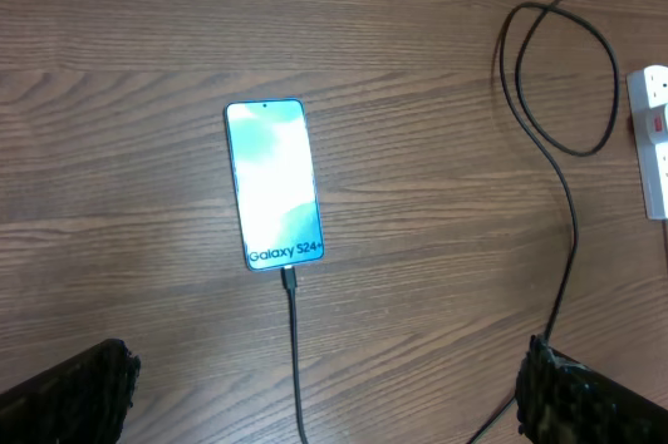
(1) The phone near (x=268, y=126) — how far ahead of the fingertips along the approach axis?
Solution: 31.3 cm
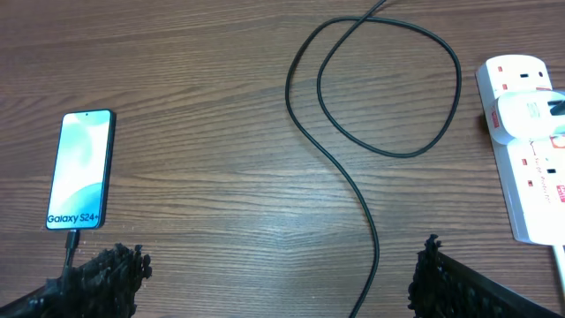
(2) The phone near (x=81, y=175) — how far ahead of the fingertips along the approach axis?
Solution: 25.2 cm
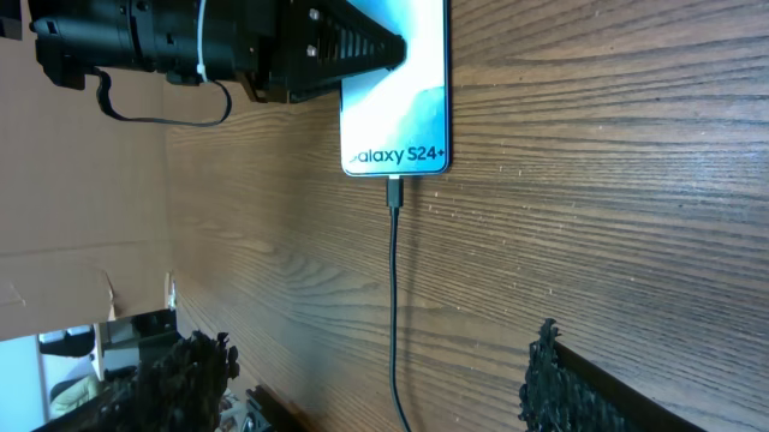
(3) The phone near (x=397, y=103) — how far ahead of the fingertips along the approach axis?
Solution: 20.6 cm
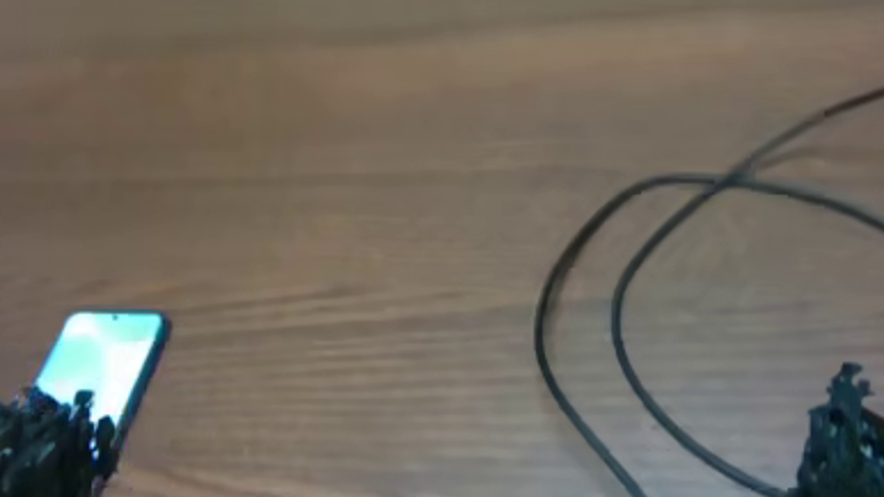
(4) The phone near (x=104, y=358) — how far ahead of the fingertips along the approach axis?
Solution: 29.5 cm
